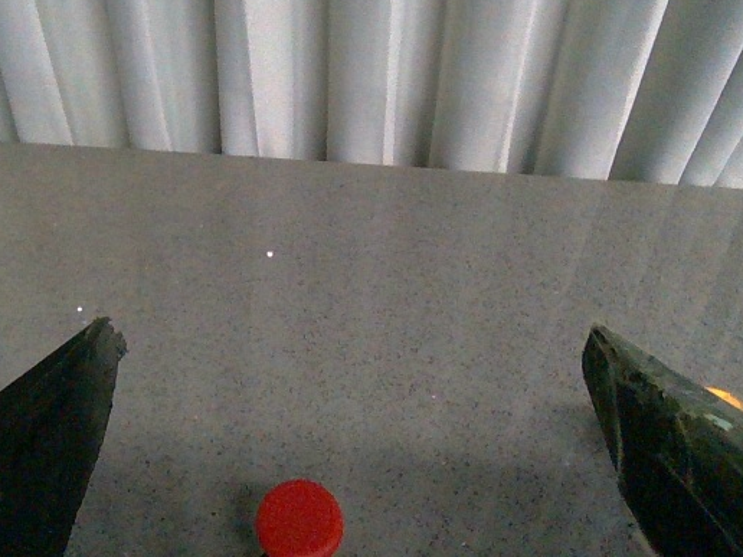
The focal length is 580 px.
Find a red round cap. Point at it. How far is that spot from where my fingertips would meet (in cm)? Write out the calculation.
Where the fingertips would meet: pixel (343, 341), depth ≈ 10.2 cm
Red round cap: pixel (297, 518), depth ≈ 24.6 cm
Forward = object depth - fingertip depth = 24.6 - 10.2 = 14.4 cm
Right of the fingertips ≈ -0.7 cm
Down from the fingertips ≈ 10.7 cm
Distance = √(forward² + right² + down²) = √(14.4² + (-0.7)² + 10.7²) = 18.0 cm
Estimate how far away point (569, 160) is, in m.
0.690
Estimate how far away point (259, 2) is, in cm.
61.5
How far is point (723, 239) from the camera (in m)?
0.579
